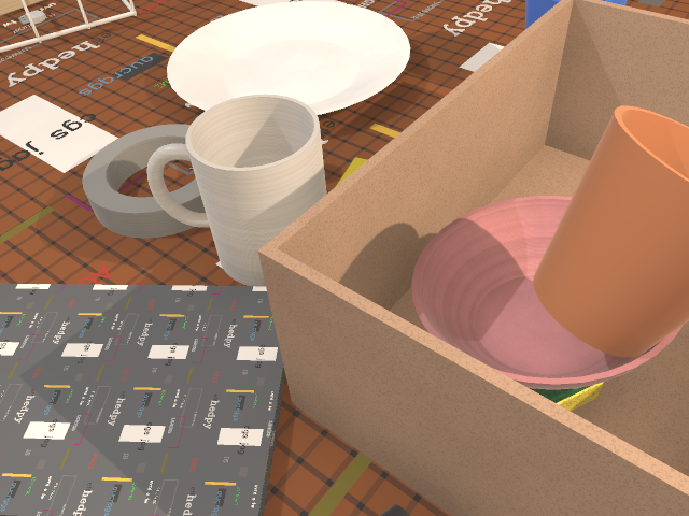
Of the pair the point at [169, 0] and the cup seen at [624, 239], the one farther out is the point at [169, 0].
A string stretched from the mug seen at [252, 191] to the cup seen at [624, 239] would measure 199 millimetres.
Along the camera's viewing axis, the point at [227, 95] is 576 millimetres out.
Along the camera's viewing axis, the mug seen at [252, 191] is 354 millimetres out.
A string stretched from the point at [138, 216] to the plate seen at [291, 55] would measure 271 millimetres.
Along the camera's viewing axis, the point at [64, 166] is 523 millimetres out.
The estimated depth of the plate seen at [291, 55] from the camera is 626 millimetres.
